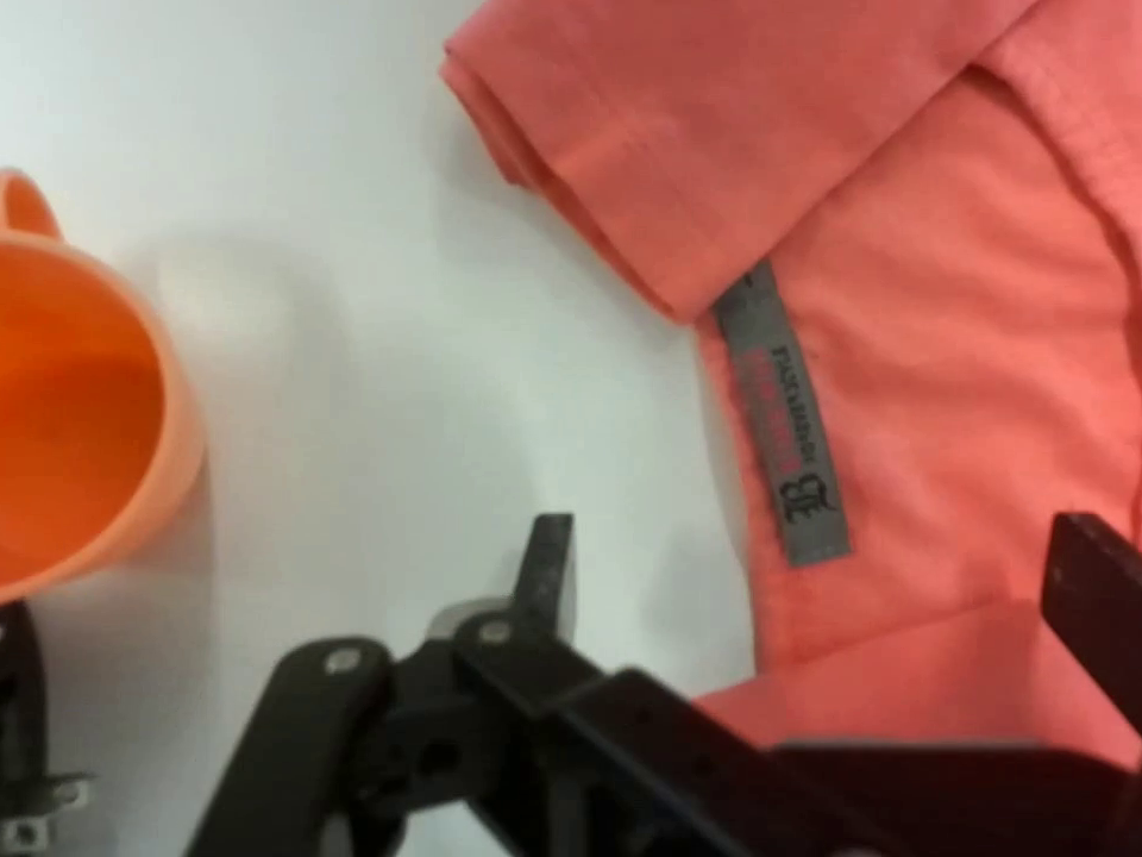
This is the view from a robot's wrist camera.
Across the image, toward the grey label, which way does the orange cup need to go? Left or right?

Right

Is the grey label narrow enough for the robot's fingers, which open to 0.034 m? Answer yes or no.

Yes

